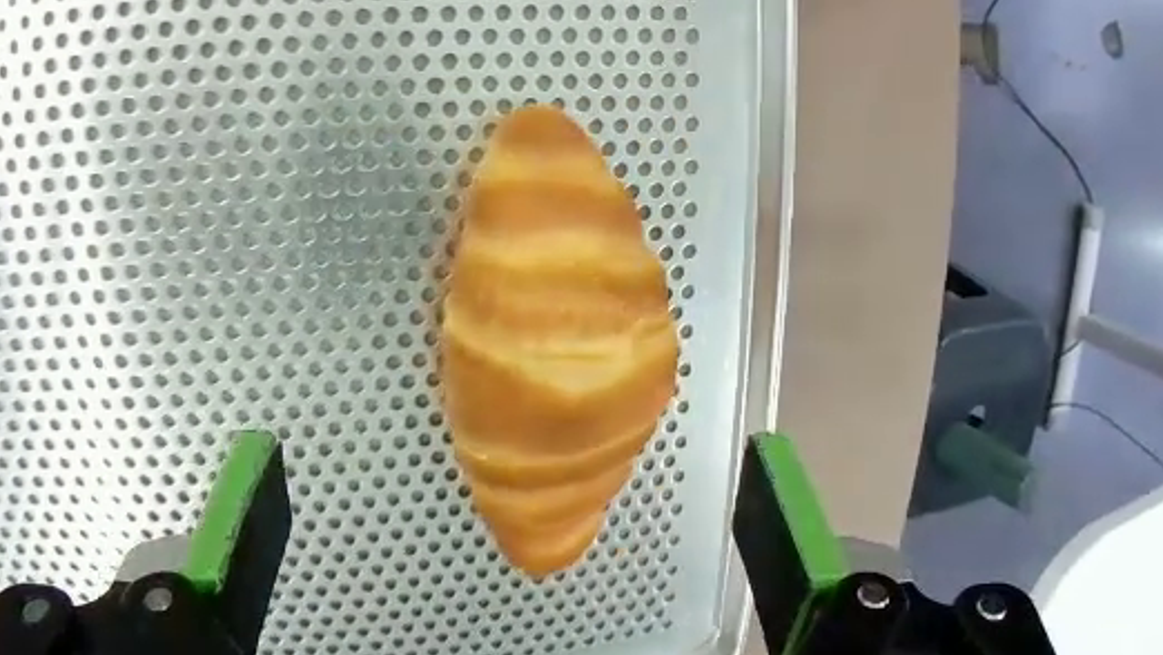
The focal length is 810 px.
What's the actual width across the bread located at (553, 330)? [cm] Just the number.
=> 6.7
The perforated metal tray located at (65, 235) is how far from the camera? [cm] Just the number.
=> 21.7
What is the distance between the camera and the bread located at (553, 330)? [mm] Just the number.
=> 205
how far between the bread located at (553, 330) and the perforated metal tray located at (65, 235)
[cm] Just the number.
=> 14.7
